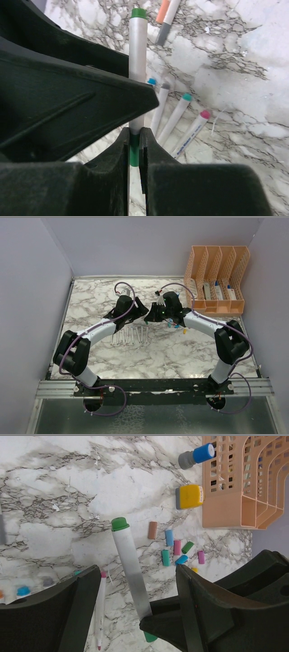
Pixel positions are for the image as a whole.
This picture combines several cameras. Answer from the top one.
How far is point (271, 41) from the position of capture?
18.3cm

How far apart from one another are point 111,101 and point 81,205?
6.8 cm

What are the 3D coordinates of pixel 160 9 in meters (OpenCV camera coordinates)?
(0.022, -0.142, 0.250)

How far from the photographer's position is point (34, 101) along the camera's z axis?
8.5 cm

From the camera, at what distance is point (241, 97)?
0.202 meters

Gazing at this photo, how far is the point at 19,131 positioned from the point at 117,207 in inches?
2.35

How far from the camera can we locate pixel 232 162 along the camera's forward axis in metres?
0.211

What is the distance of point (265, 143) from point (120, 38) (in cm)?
26.9

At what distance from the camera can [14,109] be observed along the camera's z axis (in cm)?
8.4

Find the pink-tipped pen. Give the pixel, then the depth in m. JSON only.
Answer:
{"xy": [192, 130], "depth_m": 0.229}

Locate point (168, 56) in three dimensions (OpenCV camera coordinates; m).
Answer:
(0.033, -0.077, 0.258)

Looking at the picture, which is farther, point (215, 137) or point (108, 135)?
point (108, 135)

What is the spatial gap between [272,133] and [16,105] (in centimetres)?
22.3

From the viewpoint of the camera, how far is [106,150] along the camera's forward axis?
0.094 m

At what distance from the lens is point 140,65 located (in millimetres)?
130

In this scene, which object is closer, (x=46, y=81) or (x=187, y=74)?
(x=46, y=81)

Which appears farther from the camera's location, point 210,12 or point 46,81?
point 210,12

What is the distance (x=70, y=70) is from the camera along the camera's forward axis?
3.29 inches
